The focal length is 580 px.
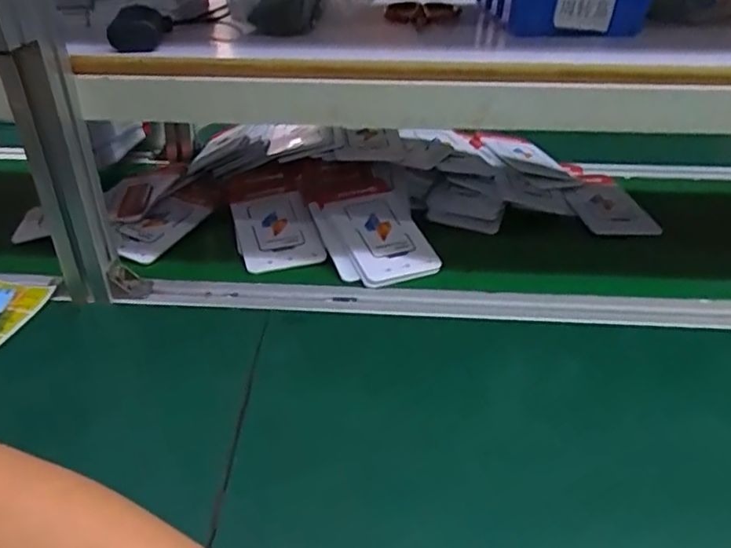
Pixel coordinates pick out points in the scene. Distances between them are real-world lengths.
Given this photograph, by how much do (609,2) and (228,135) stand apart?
1.604 feet

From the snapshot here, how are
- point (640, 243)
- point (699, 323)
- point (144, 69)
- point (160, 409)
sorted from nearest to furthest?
point (144, 69) → point (160, 409) → point (699, 323) → point (640, 243)

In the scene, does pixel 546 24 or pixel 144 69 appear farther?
pixel 546 24

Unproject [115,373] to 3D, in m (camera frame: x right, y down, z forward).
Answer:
(-0.232, 0.092, 0.523)

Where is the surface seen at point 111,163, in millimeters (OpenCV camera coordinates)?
(-357, -155, 791)

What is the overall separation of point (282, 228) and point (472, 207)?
0.236 meters

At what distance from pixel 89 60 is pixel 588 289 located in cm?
50.7

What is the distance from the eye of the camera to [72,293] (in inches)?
21.78

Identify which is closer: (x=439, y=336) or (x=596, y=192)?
(x=439, y=336)

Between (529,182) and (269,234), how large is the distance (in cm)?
33.7

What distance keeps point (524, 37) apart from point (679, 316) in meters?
0.302

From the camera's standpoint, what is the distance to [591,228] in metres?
0.701

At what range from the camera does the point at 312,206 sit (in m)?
0.659

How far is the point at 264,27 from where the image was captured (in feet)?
1.774

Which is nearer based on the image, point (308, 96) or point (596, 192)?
point (308, 96)

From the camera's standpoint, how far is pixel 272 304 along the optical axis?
57.0cm

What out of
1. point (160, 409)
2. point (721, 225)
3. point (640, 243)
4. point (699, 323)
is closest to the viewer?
point (160, 409)

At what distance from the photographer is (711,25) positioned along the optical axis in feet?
1.899

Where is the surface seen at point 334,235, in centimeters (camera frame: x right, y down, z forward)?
(-3.4, -4.1, 62.6)

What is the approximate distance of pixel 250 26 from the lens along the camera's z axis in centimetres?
53.9

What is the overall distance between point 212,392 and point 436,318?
8.65 inches

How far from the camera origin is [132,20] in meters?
0.498

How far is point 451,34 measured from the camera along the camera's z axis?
59.6cm
